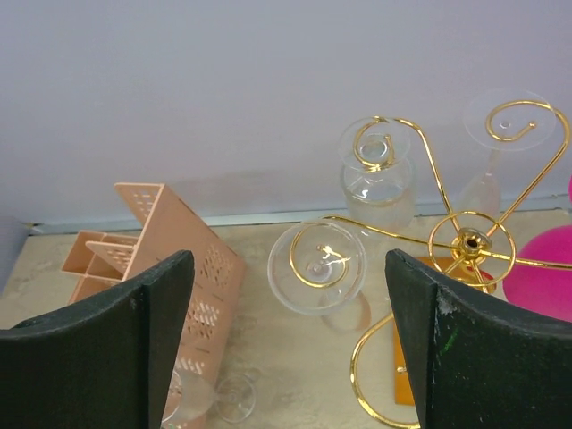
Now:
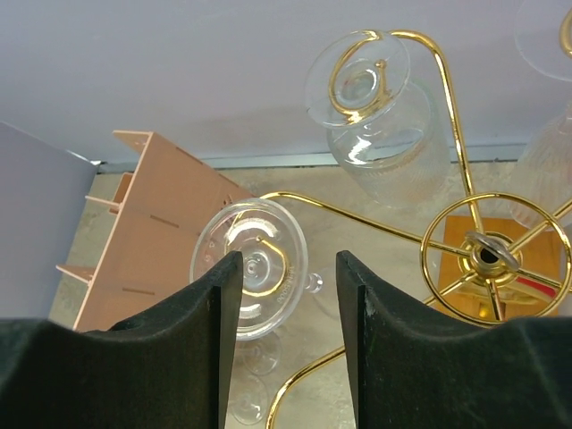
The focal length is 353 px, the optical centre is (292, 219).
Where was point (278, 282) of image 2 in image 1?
[339, 278]
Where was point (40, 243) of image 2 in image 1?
out of view
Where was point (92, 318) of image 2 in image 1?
hidden
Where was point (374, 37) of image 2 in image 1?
[378, 120]
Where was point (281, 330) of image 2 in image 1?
[256, 373]
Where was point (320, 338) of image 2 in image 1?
[294, 375]
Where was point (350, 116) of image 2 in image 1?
[371, 167]
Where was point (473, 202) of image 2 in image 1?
[453, 217]
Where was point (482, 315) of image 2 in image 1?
hidden
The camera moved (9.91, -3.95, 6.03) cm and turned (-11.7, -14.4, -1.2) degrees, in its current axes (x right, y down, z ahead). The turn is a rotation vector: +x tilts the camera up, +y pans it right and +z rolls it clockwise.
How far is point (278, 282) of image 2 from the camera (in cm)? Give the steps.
Match in image 1: (339, 278)
Lens distortion: small
With the camera's turn undone = (339, 278) rotated by (11.7, 14.4, 1.2) degrees = (433, 208)
Parallax in x = 433 - 278 = 155 px
Pixels from centre = 433 - 292 = 141 px
Depth = (focal length * move right - pixels from centre * move ahead) / parallax = (353 * 9.91 - 141 * 6.03) / 155 = (3498.23 - 850.23) / 155 = 2648 / 155 = 17.1 cm
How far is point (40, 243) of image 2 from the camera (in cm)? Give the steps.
Match in image 1: out of view, so can't triangulate
Depth: about 81.4 cm
